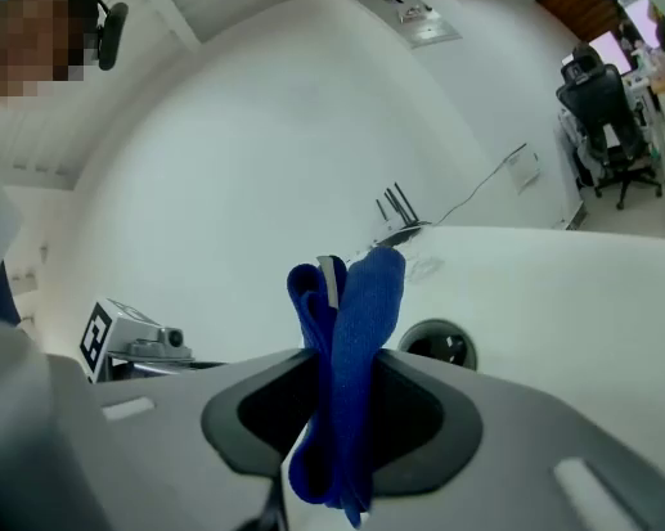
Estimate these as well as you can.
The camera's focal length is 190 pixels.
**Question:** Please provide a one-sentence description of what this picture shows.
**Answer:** A wide-angle view from a gripper shows a folded blue item between its jaws, with a white table, pale walls and an office chair near computer screens in the background.

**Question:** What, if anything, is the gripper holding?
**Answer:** A folded blue cloth

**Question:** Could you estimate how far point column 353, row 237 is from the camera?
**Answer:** 100.6 centimeters

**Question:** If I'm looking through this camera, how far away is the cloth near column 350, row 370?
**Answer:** 9.6 centimeters

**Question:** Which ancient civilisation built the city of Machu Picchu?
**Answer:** The Inca

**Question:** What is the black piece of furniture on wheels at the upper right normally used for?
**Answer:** Sitting at a desk

